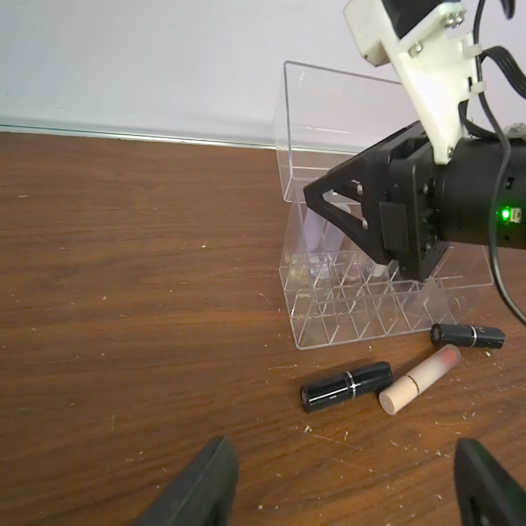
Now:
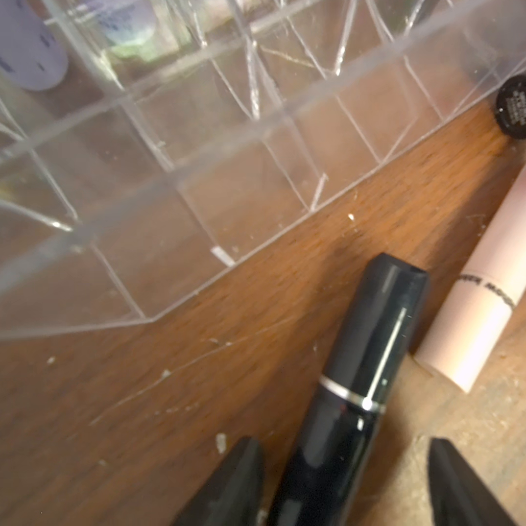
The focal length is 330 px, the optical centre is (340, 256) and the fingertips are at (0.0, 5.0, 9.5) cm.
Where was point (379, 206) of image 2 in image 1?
[380, 348]
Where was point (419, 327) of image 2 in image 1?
[385, 384]
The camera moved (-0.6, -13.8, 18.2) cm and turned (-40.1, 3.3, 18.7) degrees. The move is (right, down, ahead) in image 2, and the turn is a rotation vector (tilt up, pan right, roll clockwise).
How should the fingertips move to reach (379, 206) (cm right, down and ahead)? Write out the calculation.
In image 1: (380, 348)
Lens distortion: small, but non-square pixels can throw off triangulation
Depth by eye ≈ 11.8 cm
Right of the camera = (x - centre x) · depth / focal length = (379 - 340) · 11.8 / 330 = 1.4 cm
Down from the camera = (y - centre y) · depth / focal length = (206 - 256) · 11.8 / 330 = -1.8 cm
Offset = (right, down, depth) - fingertips = (1.4, -1.8, 11.8) - (0.0, 5.0, 9.5) = (1.4, -6.8, 2.3) cm
Would closing now pinch that exact spot? no
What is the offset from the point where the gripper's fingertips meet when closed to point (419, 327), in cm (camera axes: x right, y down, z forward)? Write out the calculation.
In image 1: (385, 384)
Lens distortion: small, but non-square pixels can throw off triangulation
Depth by eye ≈ 11.5 cm
Right of the camera ≈ 2.7 cm
Down from the camera ≈ 2.3 cm
Offset = (right, down, depth) - fingertips = (2.7, 2.3, 11.5) - (0.0, 5.0, 9.5) = (2.7, -2.7, 2.0) cm
Would closing now pinch that exact spot? no
